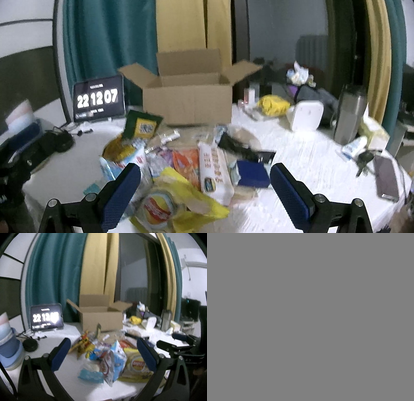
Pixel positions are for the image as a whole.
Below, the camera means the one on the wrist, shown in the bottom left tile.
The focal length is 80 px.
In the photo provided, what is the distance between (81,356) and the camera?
0.912ft

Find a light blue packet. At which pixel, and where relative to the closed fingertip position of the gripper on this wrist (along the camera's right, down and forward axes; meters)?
(116, 361), offset (0.035, 0.079, 0.047)

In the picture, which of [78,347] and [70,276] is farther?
[70,276]

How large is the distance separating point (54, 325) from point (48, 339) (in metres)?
0.140

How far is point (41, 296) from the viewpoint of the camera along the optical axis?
469 mm

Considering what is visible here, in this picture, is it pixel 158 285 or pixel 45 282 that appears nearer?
pixel 45 282

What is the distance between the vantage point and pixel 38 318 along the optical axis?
39.4 cm

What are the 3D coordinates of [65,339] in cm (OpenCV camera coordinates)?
(-4.9, 3.0, 9.2)

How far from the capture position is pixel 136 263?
931mm

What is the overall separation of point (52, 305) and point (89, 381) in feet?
1.702

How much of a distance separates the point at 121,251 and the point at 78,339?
37.12 inches

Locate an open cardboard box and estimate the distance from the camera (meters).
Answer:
[102,319], 0.462 meters

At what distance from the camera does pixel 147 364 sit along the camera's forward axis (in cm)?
7.0

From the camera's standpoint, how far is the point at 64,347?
3.35 inches

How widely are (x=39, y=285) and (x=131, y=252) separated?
1.221 meters

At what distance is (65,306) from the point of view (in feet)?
1.817

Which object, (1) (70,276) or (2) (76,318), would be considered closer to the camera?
(1) (70,276)

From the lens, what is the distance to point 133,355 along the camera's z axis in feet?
0.692

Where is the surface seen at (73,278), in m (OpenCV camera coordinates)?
(-0.244, -0.312, 0.572)
